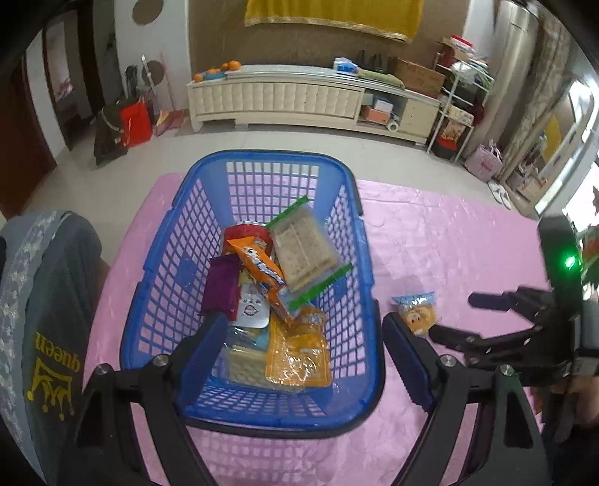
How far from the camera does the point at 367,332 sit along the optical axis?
0.139 metres

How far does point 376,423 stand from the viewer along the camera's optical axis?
22.6cm

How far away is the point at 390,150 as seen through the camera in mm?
1322

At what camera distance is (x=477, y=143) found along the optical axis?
122.4cm

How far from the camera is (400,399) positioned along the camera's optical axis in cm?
24.4

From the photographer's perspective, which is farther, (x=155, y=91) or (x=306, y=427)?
(x=155, y=91)

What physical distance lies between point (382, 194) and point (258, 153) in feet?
0.988

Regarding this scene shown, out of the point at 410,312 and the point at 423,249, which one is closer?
the point at 410,312

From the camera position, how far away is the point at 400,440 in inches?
8.28

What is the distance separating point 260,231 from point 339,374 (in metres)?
0.186

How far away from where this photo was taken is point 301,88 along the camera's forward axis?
3.642 ft

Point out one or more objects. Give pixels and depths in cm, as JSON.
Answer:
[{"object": "cake packet", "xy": [416, 312], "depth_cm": 29.2}, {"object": "orange bag", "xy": [298, 355], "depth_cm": 19.8}, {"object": "basket", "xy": [359, 239], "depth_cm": 18.3}, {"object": "cream cabinet", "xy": [307, 97], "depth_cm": 116.3}, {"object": "orange wrapper", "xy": [258, 264], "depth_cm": 22.1}, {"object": "white sachet", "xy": [253, 305], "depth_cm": 22.4}]

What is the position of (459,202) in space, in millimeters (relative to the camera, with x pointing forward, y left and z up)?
(477, -396, 131)

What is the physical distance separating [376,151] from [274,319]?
137.6 cm

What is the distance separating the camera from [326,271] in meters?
0.201

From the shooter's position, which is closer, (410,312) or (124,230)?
(410,312)

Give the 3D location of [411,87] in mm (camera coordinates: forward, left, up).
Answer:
(1087, -711, 1092)

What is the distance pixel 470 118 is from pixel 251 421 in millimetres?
1839
